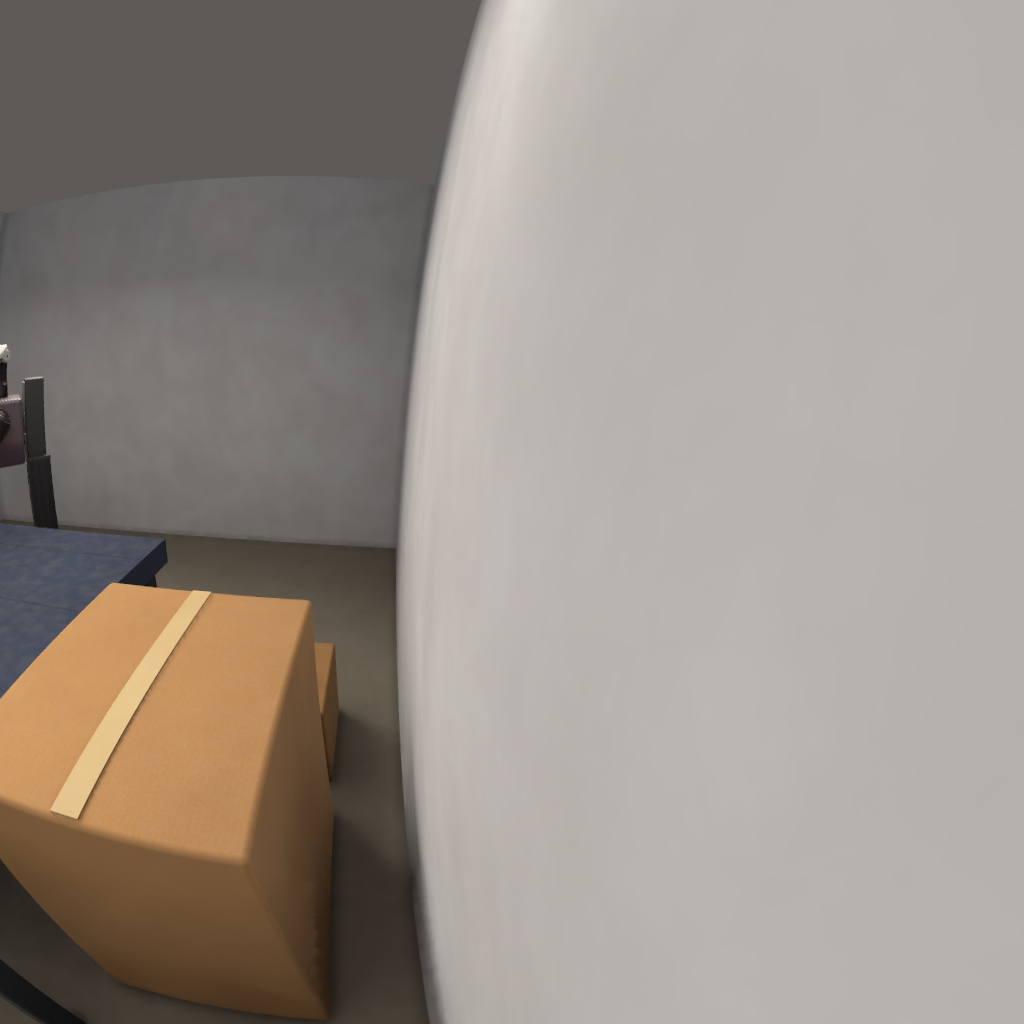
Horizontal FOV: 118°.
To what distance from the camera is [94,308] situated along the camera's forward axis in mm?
2434

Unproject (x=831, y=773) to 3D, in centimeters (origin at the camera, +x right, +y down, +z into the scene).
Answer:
(3.7, 3.0, 4.4)

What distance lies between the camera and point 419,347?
154.3cm

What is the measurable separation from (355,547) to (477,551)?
3308 mm

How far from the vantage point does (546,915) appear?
0.408ft

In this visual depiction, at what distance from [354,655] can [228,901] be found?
1.76m

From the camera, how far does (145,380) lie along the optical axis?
106.55 inches

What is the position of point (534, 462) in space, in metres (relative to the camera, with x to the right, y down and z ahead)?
(0.008, -0.017, 0.173)

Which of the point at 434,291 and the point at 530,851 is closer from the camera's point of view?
the point at 530,851

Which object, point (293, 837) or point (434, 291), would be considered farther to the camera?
point (434, 291)

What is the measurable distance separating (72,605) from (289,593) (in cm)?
177.2

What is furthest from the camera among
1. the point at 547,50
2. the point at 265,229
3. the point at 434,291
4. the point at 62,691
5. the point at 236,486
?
the point at 236,486

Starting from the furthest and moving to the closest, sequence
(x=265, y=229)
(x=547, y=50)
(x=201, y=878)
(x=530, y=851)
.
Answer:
1. (x=265, y=229)
2. (x=201, y=878)
3. (x=547, y=50)
4. (x=530, y=851)

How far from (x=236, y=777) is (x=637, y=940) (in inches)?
26.81

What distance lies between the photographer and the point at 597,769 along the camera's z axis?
0.10m

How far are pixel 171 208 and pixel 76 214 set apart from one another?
89.5 cm

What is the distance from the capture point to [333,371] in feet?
9.91

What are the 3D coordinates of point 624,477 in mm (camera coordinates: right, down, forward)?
(24, -7, 105)

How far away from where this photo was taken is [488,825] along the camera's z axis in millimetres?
211

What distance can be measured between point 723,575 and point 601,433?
57 millimetres

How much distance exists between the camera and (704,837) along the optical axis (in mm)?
64

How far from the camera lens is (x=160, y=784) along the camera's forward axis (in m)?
0.48

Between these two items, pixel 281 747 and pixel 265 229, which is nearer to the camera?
pixel 281 747
